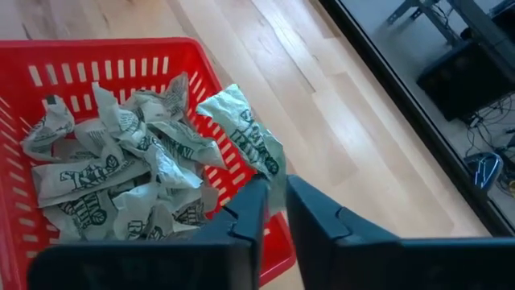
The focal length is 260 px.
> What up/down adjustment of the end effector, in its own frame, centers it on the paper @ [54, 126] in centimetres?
1.5 up
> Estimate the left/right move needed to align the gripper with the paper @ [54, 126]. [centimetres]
12.2 left
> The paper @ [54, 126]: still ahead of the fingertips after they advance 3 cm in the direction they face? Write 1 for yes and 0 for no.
1
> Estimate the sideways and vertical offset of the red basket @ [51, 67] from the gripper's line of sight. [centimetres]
12.0 left; 4.5 up
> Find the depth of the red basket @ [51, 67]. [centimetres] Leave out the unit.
13.9
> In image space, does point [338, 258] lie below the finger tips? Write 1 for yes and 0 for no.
1
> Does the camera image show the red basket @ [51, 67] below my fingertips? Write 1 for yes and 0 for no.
0
